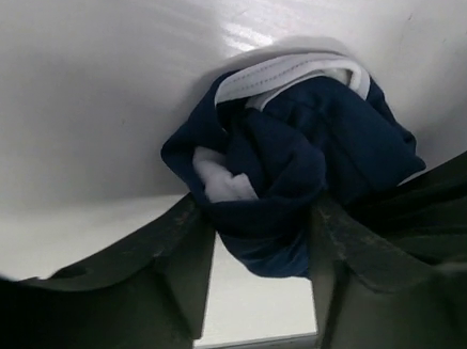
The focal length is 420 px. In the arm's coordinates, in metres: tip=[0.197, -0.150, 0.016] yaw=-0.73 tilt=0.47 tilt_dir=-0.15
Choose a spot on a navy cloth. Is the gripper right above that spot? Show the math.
Navy cloth: pixel (331, 137)
Going straight down, the gripper lands at: (260, 191)
Gap right in the image: about 0.029 m
Gap up in the image: about 0.014 m
Image right, in the arm's axes = (cos(yaw), sin(yaw)) = (cos(-0.73), sin(-0.73)) = (0.745, -0.667)
Image up, in the arm's axes = (-sin(yaw), cos(yaw)) = (0.667, 0.745)
Move = gap right * image right + gap up * image up = 0.029 * (0.745, -0.667) + 0.014 * (0.667, 0.745) = (0.031, -0.009) m
Goal = tip + move = (0.197, -0.150) + (0.031, -0.009) = (0.228, -0.159) m
Distance to move = sqrt(0.031^2 + (-0.009)^2) = 0.032 m
Lined up (within 0.02 m)? 0.032 >= 0.02, so no
